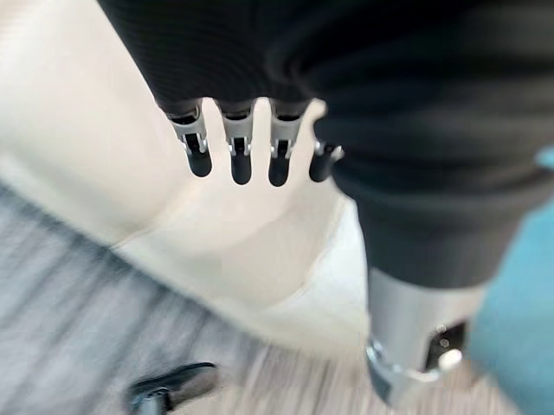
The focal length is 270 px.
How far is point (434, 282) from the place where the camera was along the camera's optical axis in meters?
0.065

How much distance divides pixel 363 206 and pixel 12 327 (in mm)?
602

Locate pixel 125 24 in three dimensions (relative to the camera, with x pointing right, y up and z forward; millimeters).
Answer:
(-37, 47, 65)

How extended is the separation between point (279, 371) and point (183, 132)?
76.3cm

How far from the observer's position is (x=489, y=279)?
64mm

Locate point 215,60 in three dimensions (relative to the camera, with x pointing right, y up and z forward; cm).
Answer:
(-1.8, 4.4, 7.4)

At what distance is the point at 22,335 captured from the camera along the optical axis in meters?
0.436

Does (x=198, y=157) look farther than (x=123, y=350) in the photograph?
No

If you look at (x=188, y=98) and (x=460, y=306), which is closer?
(x=460, y=306)

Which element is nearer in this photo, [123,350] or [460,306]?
[460,306]

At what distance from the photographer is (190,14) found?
0.060 m

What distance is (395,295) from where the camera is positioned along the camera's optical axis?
2.82 inches

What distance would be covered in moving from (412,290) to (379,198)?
26 millimetres

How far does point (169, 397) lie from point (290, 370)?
1.143ft

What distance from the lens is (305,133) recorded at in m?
0.439

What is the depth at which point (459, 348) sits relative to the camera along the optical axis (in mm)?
75

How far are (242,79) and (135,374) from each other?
62.8 centimetres

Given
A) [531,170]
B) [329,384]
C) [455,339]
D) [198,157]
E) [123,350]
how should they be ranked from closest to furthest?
[531,170] < [455,339] < [198,157] < [123,350] < [329,384]

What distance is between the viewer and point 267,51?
65mm

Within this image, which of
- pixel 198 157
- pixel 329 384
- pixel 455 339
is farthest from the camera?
pixel 329 384

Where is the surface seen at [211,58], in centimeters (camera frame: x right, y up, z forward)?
(-1.9, 4.5, 7.4)

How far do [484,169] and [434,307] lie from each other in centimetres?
3.6

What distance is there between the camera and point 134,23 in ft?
0.209
